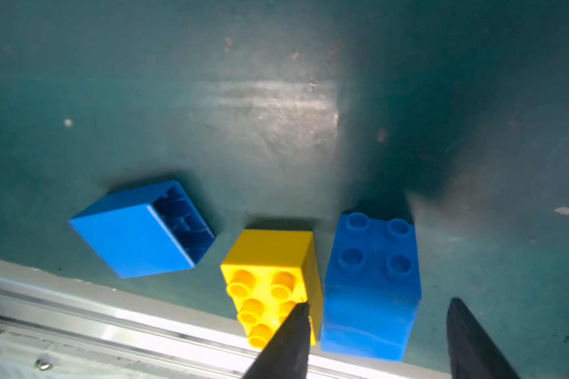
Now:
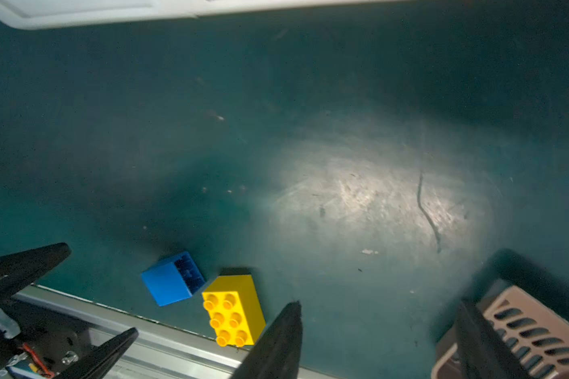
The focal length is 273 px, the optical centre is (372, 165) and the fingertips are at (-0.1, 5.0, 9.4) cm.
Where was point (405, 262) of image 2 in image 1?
out of view
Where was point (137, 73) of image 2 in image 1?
out of view
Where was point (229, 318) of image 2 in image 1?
[277, 311]
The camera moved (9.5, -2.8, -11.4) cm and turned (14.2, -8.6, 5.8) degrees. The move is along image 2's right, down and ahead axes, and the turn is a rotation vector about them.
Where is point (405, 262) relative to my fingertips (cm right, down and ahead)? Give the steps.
Match in image 1: out of view, so can't triangulate
Depth ≈ 19.7 cm
Right of the camera ≈ 2.4 cm
Down from the camera ≈ 6.6 cm
From the fingertips = (right, down, depth) - fingertips = (2.4, 6.6, 19.7) - (-0.1, 5.0, 9.4) = (2.5, 1.6, 10.3) cm
Between the fingers? no
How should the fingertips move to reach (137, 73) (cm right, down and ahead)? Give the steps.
Match in image 1: out of view, so can't triangulate
Depth ≈ 18.8 cm
Right of the camera ≈ -16.3 cm
Down from the camera ≈ -5.9 cm
From the fingertips = (right, down, depth) - fingertips = (-16.3, -5.9, 18.8) - (-0.1, 5.0, 9.4) = (-16.2, -10.9, 9.4) cm
Between the fingers? no
